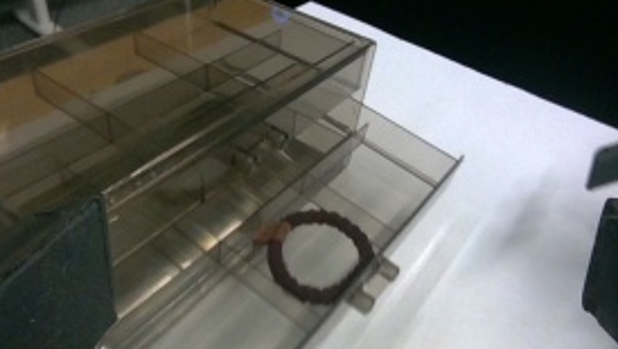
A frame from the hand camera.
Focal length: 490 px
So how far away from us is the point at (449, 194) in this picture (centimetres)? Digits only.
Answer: 36.8
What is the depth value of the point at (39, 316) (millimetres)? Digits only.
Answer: 69
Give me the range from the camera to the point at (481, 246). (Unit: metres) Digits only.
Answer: 0.332
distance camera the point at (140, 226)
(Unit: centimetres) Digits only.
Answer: 19.8
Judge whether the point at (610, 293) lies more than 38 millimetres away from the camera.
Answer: yes
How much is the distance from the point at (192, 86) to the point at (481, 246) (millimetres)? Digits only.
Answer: 217
